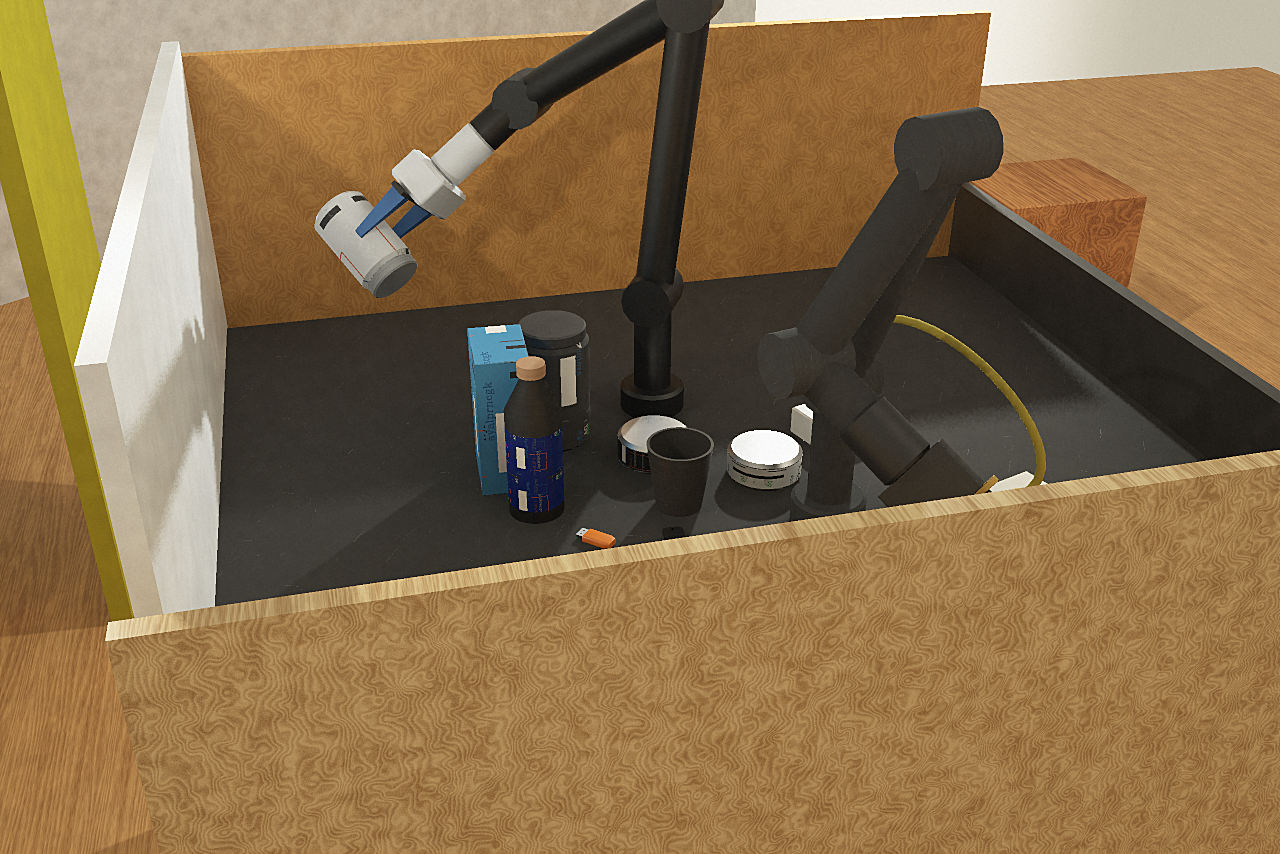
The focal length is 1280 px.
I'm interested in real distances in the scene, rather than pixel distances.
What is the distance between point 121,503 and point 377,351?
0.88m

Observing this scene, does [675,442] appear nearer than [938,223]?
No

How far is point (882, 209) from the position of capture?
1.09m

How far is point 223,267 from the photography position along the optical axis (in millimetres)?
1778

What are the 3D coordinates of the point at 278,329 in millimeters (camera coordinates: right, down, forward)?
(-511, -138, 1804)

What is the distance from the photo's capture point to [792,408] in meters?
1.54

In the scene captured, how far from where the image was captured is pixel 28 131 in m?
2.23

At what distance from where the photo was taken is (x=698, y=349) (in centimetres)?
175.3

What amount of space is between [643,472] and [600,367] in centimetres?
27.9

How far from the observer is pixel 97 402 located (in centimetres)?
84.3

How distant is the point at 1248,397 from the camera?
1424 millimetres

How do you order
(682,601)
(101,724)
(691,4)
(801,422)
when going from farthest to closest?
(101,724) → (801,422) → (691,4) → (682,601)

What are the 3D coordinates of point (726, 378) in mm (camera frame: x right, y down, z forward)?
(114, -64, 1678)

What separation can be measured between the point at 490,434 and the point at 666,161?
14.24 inches

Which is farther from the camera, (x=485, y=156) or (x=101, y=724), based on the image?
(x=101, y=724)

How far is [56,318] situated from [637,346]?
1.28 m

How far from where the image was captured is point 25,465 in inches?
124.73
